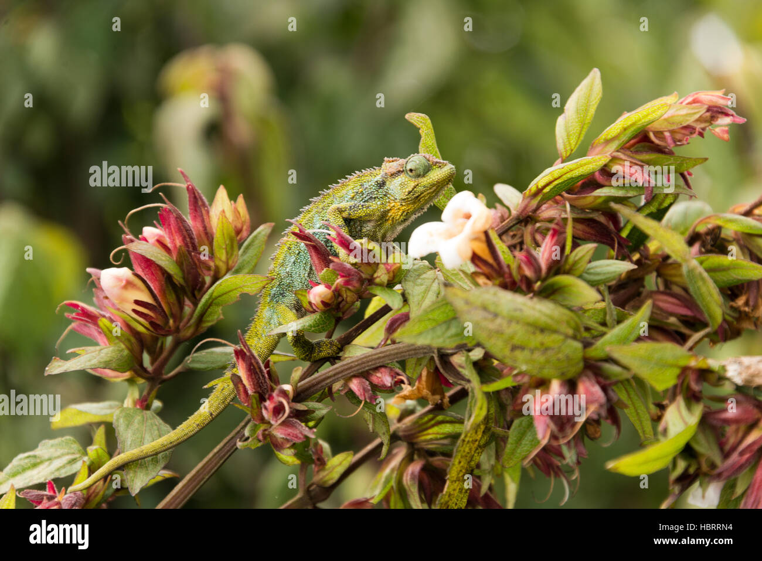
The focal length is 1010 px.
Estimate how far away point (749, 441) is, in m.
0.250
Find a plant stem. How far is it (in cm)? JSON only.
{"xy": [236, 435], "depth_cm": 27.9}
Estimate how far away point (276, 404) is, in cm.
26.7
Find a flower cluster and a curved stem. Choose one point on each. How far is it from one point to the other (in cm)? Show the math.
Flower cluster: at (162, 281), depth ≈ 28.8 cm
Curved stem: at (361, 457), depth ≈ 29.7 cm
Gap in the image plane ≈ 7.7 cm
Depth gap = 29.7 - 28.8 = 0.9 cm
Total distance = √(gap in the image plane² + depth gap²) = √(7.7² + 0.9²) = 7.8 cm
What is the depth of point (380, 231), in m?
0.423
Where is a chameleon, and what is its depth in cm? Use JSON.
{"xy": [294, 268], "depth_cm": 36.4}
